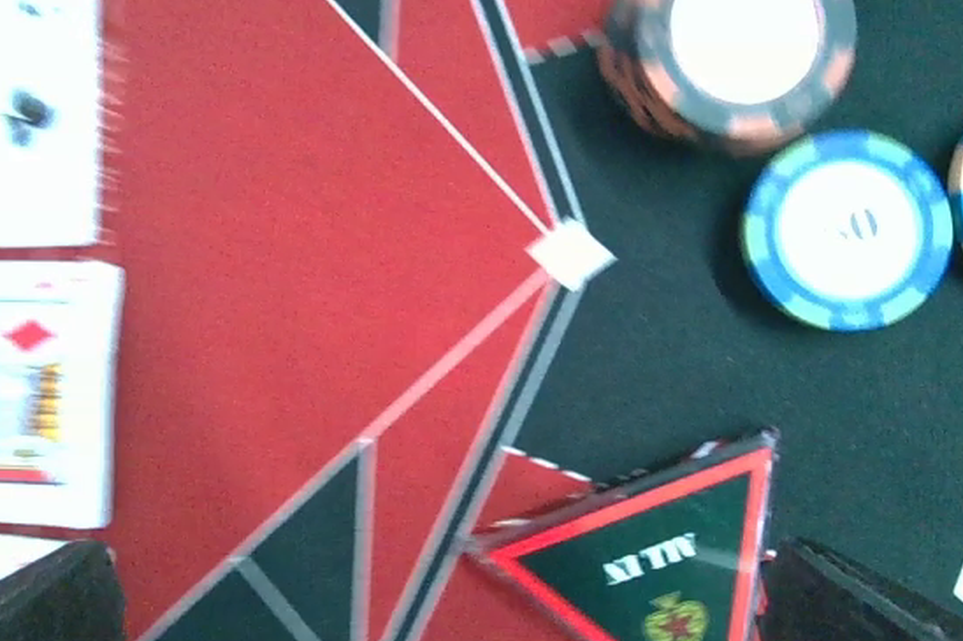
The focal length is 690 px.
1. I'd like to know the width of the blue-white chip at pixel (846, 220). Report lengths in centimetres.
approximately 4.1 centimetres
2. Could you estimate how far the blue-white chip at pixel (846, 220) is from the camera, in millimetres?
approximately 137 millimetres
